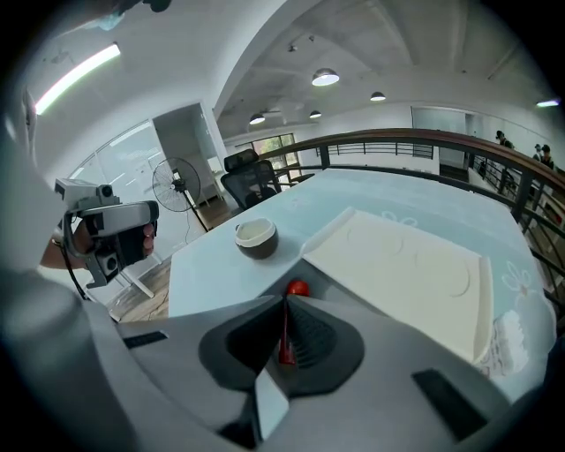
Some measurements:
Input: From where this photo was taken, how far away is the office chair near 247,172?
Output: 1212 mm.
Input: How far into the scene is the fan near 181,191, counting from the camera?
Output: 1544 mm.
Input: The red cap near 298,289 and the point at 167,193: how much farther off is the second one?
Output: 1471 mm.
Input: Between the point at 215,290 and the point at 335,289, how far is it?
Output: 245 mm.
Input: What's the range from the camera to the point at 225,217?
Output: 2880 mm.
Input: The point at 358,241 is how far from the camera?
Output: 179 mm.
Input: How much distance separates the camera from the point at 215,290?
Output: 260 mm.
